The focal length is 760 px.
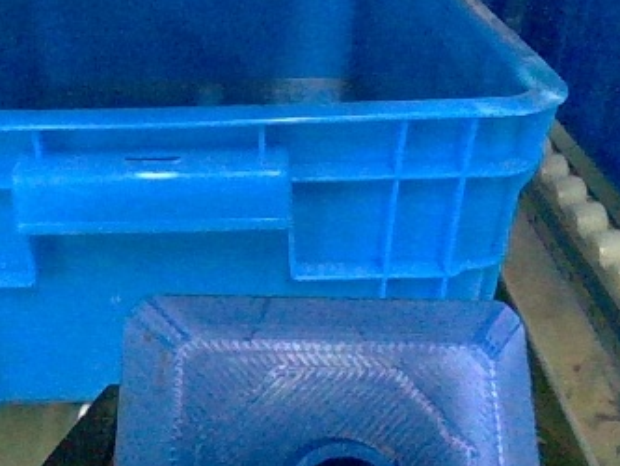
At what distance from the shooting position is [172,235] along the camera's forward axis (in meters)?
0.30

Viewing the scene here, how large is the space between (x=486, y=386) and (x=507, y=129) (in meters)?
0.24

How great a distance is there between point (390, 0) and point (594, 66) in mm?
178

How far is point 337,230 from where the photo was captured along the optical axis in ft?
1.02

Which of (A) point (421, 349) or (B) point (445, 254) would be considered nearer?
(A) point (421, 349)

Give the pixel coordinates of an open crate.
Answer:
(146,116)

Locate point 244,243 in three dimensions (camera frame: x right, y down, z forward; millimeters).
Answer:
(-28, 4, 310)

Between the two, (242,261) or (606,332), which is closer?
(242,261)

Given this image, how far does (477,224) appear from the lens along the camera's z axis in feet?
1.05

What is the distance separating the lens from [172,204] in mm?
279

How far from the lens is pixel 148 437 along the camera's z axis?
68 mm

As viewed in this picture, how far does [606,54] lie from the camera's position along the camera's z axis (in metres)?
0.59

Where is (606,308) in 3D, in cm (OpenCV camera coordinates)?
(19.0, 4.9, 50.2)

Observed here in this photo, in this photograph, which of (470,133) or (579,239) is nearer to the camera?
(470,133)

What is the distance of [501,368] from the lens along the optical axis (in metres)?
0.07

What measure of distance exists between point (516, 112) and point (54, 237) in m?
0.19

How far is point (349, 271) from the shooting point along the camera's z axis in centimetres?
32.2

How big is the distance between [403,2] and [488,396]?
0.48 m
